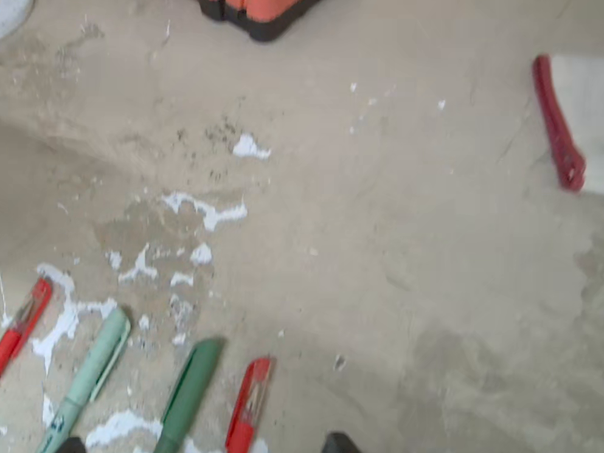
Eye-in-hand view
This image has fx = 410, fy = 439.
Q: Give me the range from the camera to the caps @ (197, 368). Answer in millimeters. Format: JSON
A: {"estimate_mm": 236}
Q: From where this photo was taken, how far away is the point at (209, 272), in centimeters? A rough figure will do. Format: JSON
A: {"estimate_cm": 28}
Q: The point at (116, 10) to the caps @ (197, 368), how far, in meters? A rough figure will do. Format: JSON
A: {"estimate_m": 0.37}
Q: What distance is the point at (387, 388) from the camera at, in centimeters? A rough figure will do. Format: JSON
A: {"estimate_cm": 26}
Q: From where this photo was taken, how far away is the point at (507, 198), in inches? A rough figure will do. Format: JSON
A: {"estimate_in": 13}
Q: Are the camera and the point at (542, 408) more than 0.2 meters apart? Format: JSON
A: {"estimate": true}
